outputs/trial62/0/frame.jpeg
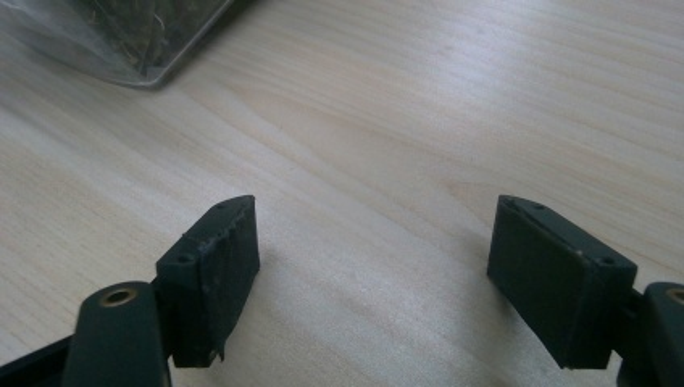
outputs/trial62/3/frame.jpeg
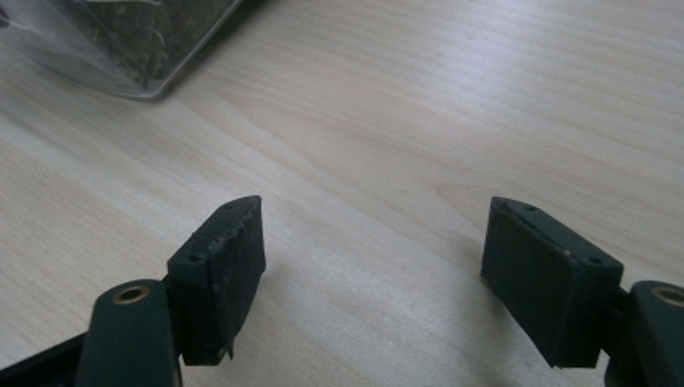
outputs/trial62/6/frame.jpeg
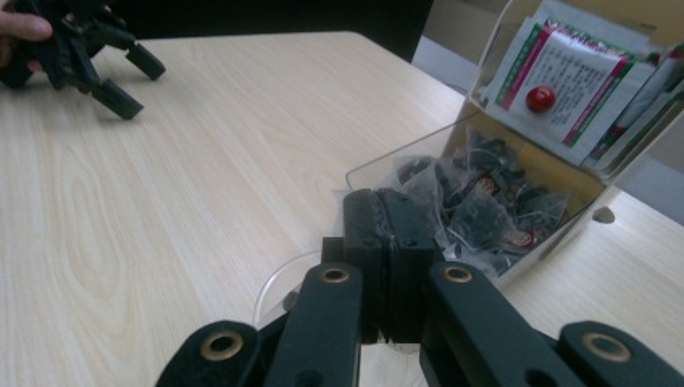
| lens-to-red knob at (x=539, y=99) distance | 23 centimetres |
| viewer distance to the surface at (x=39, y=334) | 20 centimetres |
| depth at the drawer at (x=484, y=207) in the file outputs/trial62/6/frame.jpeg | 27 centimetres |
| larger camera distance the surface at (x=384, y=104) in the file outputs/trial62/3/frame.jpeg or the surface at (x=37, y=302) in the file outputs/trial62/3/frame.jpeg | The surface at (x=384, y=104) in the file outputs/trial62/3/frame.jpeg |
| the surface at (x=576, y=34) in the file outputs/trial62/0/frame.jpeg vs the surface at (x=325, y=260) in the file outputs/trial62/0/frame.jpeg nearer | The surface at (x=325, y=260) in the file outputs/trial62/0/frame.jpeg |
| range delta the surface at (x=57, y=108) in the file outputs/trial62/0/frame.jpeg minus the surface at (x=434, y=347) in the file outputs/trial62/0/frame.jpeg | 4 centimetres |
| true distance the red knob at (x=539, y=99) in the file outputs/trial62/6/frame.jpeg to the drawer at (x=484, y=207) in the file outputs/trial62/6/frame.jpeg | 9 centimetres |
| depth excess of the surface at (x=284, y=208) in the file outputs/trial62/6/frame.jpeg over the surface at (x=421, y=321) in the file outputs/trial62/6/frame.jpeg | 23 centimetres |
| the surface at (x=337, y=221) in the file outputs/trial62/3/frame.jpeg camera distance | 12 centimetres |
